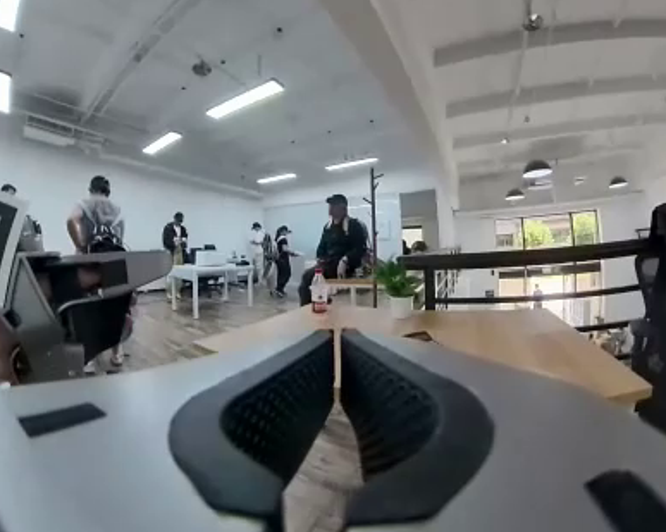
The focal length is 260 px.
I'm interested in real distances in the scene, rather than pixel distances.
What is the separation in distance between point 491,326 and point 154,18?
4.01 metres

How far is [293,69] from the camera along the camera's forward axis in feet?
10.65

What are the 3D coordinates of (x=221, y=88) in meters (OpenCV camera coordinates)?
(-1.977, -2.961, 3.578)

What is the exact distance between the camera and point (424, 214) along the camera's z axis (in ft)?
20.57

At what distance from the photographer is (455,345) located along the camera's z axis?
2.848 feet

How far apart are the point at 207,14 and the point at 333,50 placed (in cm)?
177.7

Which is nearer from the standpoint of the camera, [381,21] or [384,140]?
[381,21]

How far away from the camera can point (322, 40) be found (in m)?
2.63

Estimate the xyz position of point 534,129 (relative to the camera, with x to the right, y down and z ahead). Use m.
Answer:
(4.708, -2.880, 4.529)

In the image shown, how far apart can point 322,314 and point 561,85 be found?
19.220 ft

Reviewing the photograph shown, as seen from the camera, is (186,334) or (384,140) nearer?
(186,334)

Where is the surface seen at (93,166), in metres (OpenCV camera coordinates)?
(-5.032, -1.785, 4.006)

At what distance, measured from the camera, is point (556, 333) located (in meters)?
0.81

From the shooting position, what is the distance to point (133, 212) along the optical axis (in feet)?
16.05

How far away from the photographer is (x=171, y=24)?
5.996 feet

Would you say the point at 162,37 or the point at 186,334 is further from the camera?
the point at 186,334

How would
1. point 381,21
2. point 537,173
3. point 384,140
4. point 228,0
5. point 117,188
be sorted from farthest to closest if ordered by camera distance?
point 384,140 > point 117,188 > point 537,173 > point 228,0 > point 381,21

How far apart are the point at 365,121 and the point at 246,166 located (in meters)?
3.76

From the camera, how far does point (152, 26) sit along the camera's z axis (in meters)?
1.76

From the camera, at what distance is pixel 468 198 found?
6295mm

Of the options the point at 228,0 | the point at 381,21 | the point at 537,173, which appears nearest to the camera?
the point at 381,21

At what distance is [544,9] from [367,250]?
383.9cm

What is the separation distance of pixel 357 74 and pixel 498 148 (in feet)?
15.08
